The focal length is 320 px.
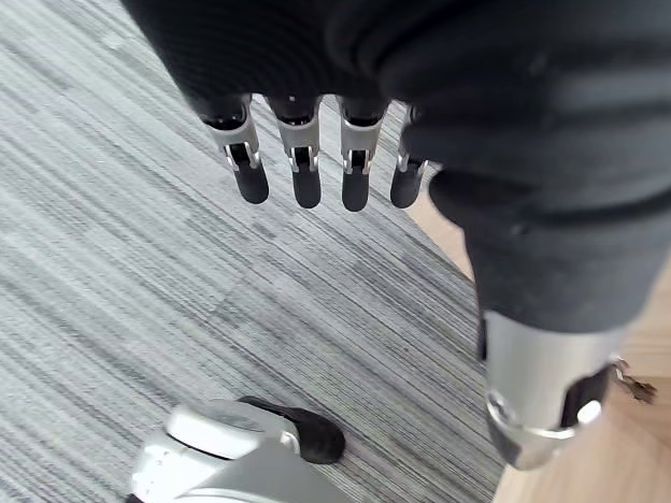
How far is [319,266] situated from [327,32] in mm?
564

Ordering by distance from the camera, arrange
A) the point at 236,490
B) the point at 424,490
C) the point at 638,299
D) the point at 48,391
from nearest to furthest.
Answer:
the point at 638,299 → the point at 236,490 → the point at 48,391 → the point at 424,490

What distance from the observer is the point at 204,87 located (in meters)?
0.08

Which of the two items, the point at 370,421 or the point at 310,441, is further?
the point at 370,421

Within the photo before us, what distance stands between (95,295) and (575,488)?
856 millimetres

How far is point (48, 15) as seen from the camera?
0.64m

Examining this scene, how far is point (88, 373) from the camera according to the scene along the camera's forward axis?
19.50 inches

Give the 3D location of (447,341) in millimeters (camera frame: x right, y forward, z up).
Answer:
(219, 624, -174)

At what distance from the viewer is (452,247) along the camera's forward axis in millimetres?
597

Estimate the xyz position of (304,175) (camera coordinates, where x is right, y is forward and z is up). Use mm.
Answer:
(-17, 189, 43)

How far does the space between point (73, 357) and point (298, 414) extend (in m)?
0.35

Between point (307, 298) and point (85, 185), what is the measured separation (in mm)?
419

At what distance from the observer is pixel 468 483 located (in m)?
0.56

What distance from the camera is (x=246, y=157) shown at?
0.514 feet

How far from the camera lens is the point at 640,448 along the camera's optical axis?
0.57m

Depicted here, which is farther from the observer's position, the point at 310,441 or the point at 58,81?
the point at 58,81

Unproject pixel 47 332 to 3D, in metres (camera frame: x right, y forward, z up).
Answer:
(-0.429, 0.497, -0.122)

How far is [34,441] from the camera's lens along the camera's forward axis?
455 millimetres

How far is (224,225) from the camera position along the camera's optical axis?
1.970 ft

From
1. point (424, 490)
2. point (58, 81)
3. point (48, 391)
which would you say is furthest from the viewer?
point (58, 81)

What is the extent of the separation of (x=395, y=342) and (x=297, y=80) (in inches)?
22.91

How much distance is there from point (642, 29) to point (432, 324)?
2.089ft
